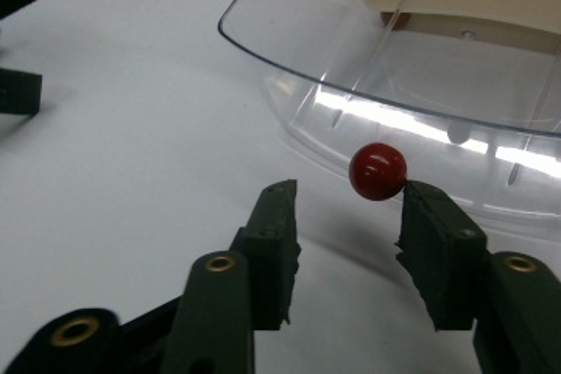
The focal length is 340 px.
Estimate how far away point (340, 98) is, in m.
0.168
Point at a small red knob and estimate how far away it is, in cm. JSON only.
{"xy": [377, 170], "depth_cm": 9.9}
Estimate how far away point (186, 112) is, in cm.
18.0
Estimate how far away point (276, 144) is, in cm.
15.7
